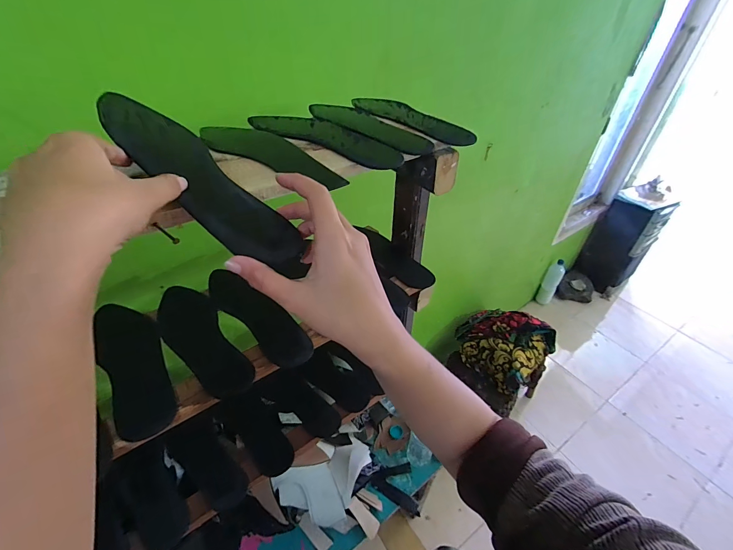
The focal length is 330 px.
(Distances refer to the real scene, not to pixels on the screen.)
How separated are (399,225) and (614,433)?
161.6 cm

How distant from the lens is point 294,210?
27.4 cm

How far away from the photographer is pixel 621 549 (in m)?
0.22

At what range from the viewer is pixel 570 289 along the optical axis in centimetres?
210.0

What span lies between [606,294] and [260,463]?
2.51 meters

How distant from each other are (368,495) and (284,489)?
199mm

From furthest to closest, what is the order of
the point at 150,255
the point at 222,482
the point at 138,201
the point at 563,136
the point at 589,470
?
1. the point at 589,470
2. the point at 563,136
3. the point at 150,255
4. the point at 222,482
5. the point at 138,201

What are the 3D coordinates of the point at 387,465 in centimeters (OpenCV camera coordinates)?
(5.0, 45.5, 78.9)

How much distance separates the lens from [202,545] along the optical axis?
64.7 cm

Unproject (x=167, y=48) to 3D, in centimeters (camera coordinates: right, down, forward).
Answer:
(-39.2, -44.7, 65.0)

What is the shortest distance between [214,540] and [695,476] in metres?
1.87

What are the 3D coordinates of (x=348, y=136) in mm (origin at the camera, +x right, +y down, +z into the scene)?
(-22, -163, 390)

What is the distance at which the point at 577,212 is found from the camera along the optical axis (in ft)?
6.79

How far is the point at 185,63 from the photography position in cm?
67.2

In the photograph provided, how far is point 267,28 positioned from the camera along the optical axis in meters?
0.69

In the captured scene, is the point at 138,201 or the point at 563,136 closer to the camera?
the point at 138,201

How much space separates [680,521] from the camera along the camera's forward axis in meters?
1.30

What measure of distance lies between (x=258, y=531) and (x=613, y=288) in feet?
8.22

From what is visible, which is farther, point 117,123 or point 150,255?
point 150,255

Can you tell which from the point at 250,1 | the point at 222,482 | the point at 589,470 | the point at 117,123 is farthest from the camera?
the point at 589,470

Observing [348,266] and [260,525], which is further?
[260,525]

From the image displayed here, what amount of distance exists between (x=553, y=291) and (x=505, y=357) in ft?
3.31

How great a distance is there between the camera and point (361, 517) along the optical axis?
2.207 feet
